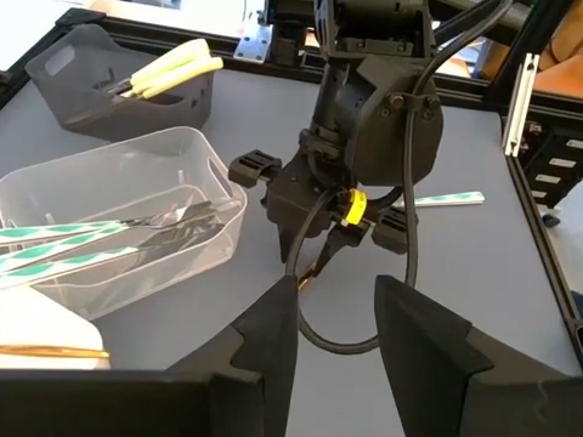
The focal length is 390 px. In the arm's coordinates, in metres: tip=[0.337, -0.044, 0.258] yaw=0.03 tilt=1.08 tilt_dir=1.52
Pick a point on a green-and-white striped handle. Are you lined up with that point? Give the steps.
Green-and-white striped handle: at (5, 262)
Spot straight below the gripper: below the picture
Offset right in the picture ≈ -0.200 m
Offset up in the picture ≈ 0.106 m
Picture right, in the arm's axes = (cos(yaw), sin(yaw)) = (cos(0.03), sin(0.03)) = (1.000, 0.030)
Picture up, in the arm's axes = (-sin(yaw), cos(yaw)) = (-0.030, 1.000)
Move = offset right × picture right + offset up × picture up = -0.200 × (1.000, 0.030) + 0.106 × (-0.030, 1.000) = (-0.203, 0.100) m
New position = tip + move = (0.337, -0.044) + (-0.203, 0.100) = (0.134, 0.056) m
Distance to move = √((-0.203)² + 0.100²) = 0.226 m
Lined up (within 0.02 m)? 0.226 ≥ 0.02, so no
